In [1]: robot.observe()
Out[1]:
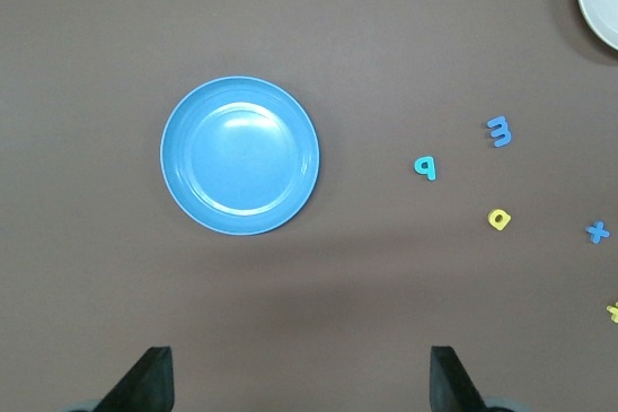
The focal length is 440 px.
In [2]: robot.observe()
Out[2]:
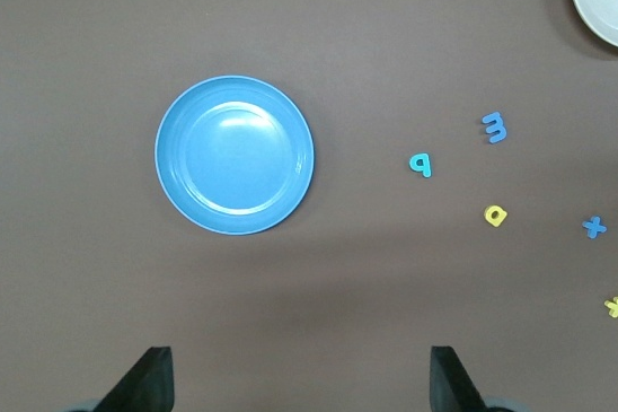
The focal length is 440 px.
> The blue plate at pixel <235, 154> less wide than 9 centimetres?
no
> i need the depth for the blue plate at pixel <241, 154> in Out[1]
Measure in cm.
The blue plate at pixel <241, 154> in Out[1] sits about 55.8 centimetres away.
